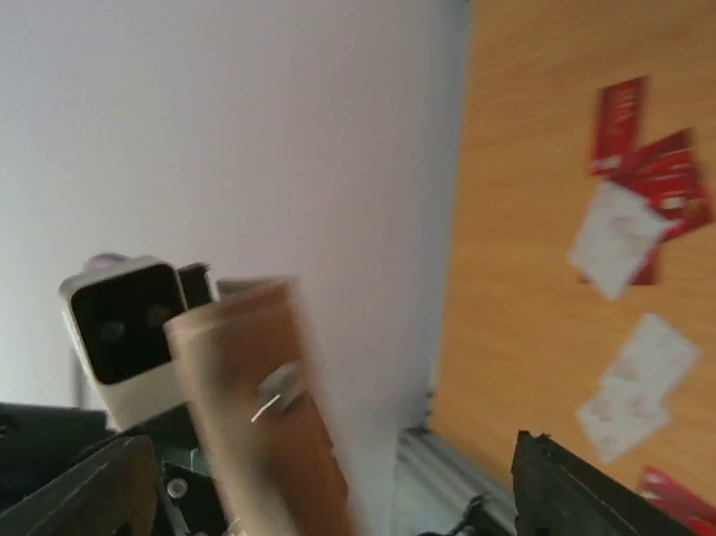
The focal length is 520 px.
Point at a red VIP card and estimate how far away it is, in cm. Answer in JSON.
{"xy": [619, 101], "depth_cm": 47.2}
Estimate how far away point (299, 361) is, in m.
0.102
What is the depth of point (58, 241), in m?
0.655
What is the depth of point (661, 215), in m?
0.429
